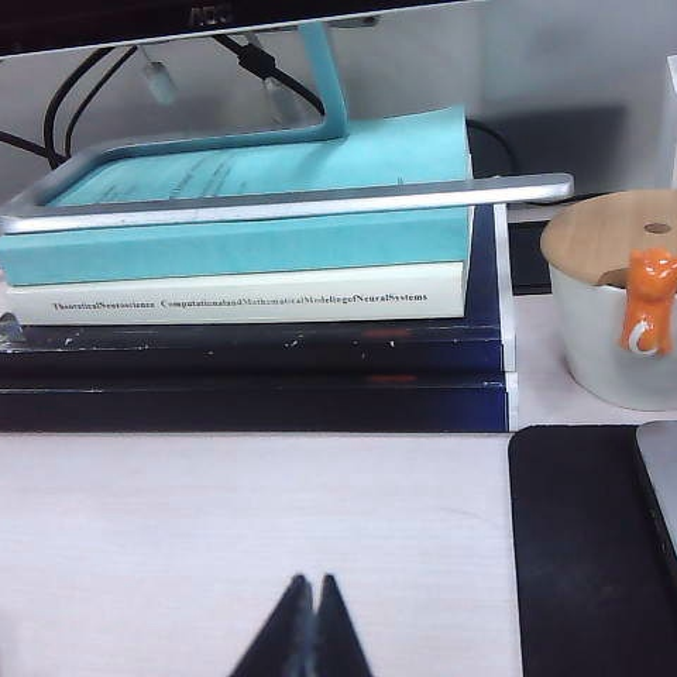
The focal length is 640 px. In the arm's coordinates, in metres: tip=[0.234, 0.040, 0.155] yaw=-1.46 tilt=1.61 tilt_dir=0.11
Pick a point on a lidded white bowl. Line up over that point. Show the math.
Lidded white bowl: at (657, 302)
Going straight down, the gripper lands: below the image
Error right in the image ~ 0.113 m
Error up in the image ~ 0.171 m
Image right, in the arm's axes = (cos(yaw), sin(yaw)) = (cos(-1.46), sin(-1.46)) = (0.111, -0.994)
Image up, in the arm's axes = (-sin(yaw), cos(yaw)) = (0.994, 0.111)
Move = error right * image right + error up * image up = 0.113 * (0.111, -0.994) + 0.171 * (0.994, 0.111) = (0.183, -0.093) m
Target = tip + move = (0.234, 0.040) + (0.183, -0.093) = (0.417, -0.053) m
Length of the move = sqrt(0.183**2 + (-0.093)**2) = 0.205 m
Lined up already (within 0.02 m)? 0.205 >= 0.02, so no
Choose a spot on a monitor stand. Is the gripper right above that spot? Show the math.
Monitor stand: at (275, 198)
Going straight down, the gripper lands: below the image
Error right in the image ~ -0.054 m
Error up in the image ~ 0.267 m
Image right, in the arm's axes = (cos(yaw), sin(yaw)) = (cos(-1.46), sin(-1.46)) = (0.111, -0.994)
Image up, in the arm's axes = (-sin(yaw), cos(yaw)) = (0.994, 0.111)
Move = error right * image right + error up * image up = -0.054 * (0.111, -0.994) + 0.267 * (0.994, 0.111) = (0.259, 0.083) m
Target = tip + move = (0.234, 0.040) + (0.259, 0.083) = (0.493, 0.123) m
Length of the move = sqrt(0.259**2 + 0.083**2) = 0.272 m
Lined up (within 0.02 m)? 0.272 >= 0.02, so no
